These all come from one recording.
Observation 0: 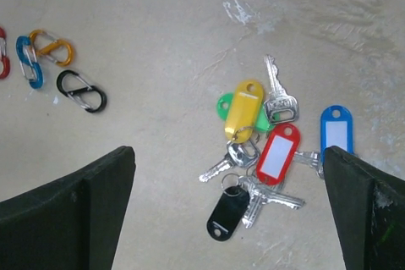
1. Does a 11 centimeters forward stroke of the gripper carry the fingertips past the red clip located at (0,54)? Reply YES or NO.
NO
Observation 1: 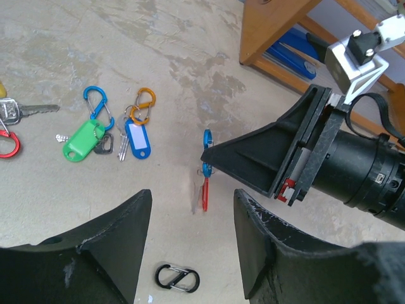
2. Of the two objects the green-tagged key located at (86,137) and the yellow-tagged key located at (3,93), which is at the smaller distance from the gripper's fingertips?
green-tagged key
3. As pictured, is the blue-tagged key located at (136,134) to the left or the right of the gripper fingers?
left
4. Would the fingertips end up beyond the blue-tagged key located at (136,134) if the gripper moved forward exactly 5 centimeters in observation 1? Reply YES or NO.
NO
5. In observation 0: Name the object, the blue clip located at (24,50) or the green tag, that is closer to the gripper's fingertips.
green tag
